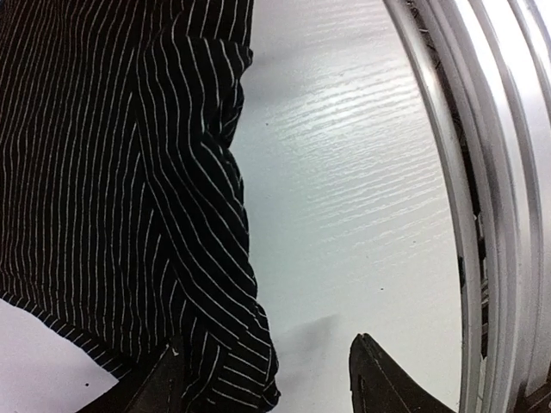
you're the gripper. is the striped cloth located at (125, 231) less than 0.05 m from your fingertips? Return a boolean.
False
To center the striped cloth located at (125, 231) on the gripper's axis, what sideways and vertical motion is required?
Left 0.060 m; up 0.027 m
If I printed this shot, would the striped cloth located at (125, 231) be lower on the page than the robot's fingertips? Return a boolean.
False
